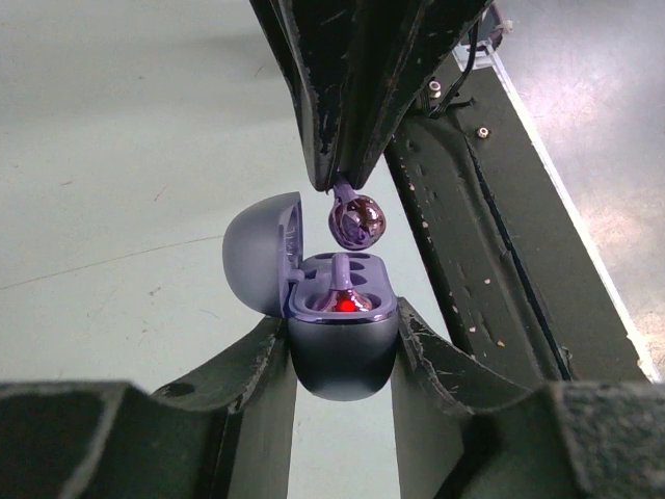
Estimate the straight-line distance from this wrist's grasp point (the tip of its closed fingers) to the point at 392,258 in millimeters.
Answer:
177

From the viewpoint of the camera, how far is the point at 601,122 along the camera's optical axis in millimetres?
388

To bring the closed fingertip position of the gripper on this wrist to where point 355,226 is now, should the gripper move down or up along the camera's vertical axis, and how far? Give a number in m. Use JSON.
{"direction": "up", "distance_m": 0.026}

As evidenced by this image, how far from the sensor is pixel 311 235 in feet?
1.066

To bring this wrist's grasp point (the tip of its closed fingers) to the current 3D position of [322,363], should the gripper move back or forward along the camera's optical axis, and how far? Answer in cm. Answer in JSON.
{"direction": "back", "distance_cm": 4.5}

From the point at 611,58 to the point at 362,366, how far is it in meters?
0.466

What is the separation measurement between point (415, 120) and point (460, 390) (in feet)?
1.073

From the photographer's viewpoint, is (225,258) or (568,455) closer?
(568,455)

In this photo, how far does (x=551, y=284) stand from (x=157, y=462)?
0.326 metres

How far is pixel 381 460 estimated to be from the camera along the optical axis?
270 mm

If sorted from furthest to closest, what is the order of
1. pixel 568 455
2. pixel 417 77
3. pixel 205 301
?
1. pixel 205 301
2. pixel 417 77
3. pixel 568 455

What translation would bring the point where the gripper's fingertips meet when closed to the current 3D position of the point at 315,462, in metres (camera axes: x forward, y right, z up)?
(0.117, -0.015, -0.107)

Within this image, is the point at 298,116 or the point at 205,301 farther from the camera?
the point at 205,301

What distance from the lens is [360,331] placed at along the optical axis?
102mm

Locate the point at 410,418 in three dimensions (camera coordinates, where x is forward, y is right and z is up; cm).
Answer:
(9.5, 1.7, -3.6)

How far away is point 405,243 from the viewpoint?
328 millimetres

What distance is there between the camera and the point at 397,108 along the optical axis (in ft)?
0.345

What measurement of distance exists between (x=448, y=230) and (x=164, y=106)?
241 mm

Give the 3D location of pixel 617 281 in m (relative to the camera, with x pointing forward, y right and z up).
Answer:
(0.327, 0.216, -0.024)

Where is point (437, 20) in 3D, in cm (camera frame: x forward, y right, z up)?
(8.4, 2.0, 4.4)

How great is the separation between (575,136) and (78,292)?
40.5 centimetres

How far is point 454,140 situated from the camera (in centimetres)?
36.4

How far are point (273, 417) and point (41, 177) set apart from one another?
12.26 inches

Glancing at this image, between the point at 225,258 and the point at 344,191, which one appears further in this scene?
the point at 344,191

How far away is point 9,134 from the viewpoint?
0.335m

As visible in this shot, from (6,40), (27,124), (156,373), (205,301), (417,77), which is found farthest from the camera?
(6,40)

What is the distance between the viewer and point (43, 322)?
0.285 m
